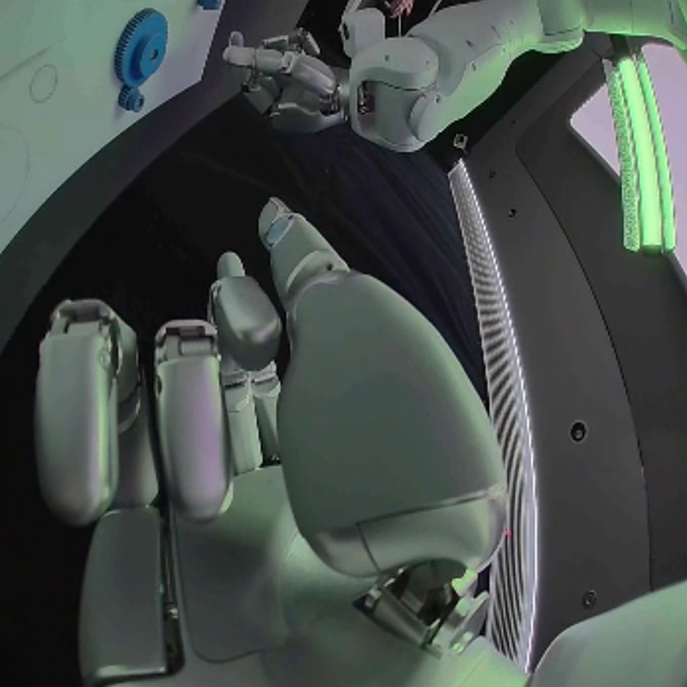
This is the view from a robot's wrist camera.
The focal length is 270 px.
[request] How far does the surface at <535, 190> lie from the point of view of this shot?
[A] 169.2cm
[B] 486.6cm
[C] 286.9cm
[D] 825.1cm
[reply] [A] 169.2cm
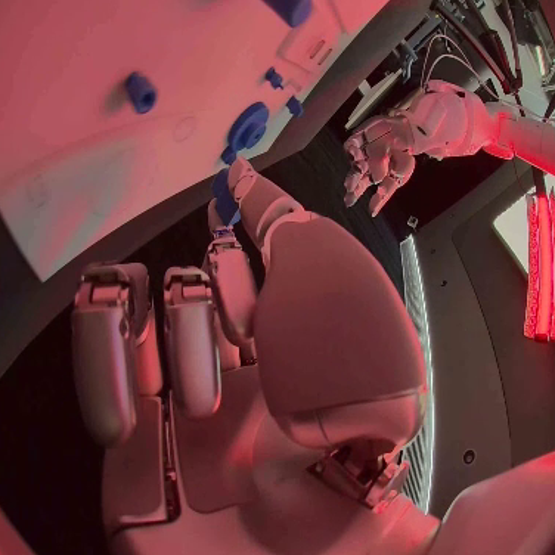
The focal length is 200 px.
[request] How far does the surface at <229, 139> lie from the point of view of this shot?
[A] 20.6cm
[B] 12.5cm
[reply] [A] 20.6cm
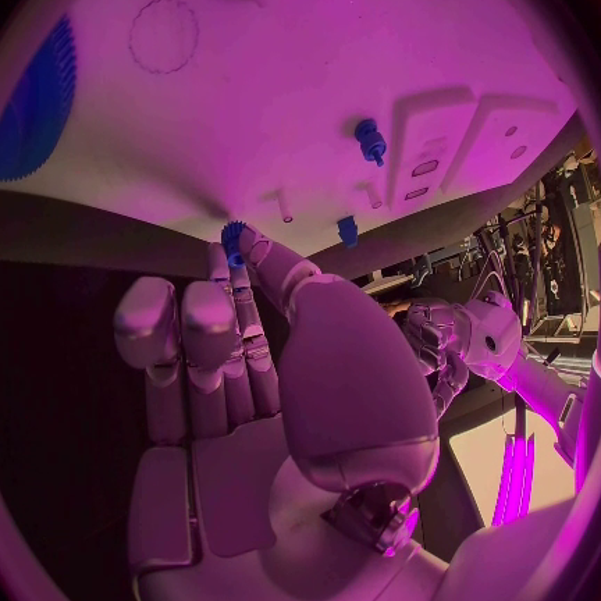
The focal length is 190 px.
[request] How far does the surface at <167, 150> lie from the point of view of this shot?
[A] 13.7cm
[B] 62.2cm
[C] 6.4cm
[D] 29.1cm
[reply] [C] 6.4cm
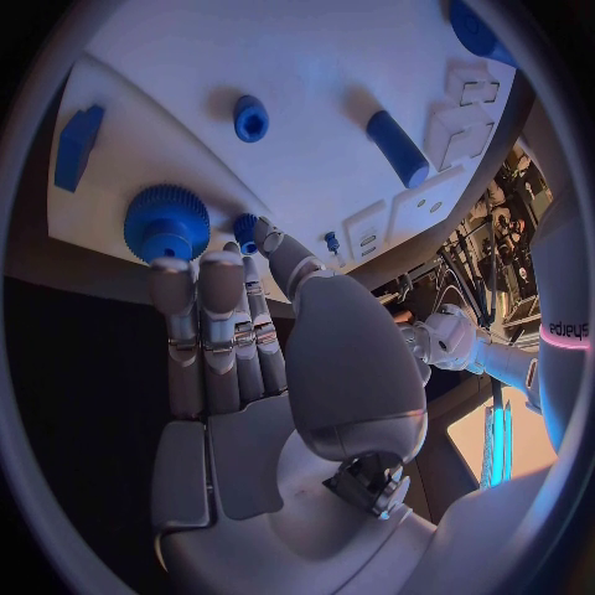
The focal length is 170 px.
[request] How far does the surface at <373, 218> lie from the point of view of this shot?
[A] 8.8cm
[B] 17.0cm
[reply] [B] 17.0cm
